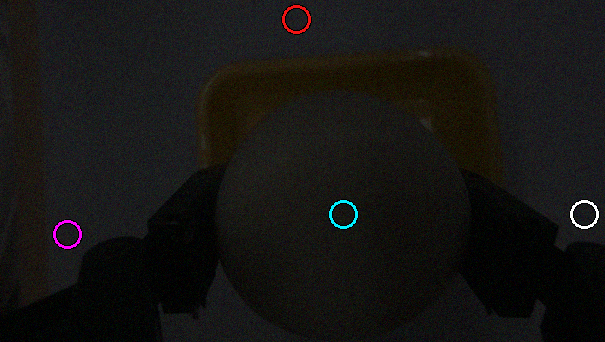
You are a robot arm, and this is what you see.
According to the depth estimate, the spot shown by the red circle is 17.0 cm from the camera.
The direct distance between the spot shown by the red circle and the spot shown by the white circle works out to 19.1 cm.
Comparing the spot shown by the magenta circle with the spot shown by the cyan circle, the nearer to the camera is the spot shown by the cyan circle.
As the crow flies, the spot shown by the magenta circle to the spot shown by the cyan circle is 17.0 cm.
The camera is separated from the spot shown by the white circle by 16.9 cm.
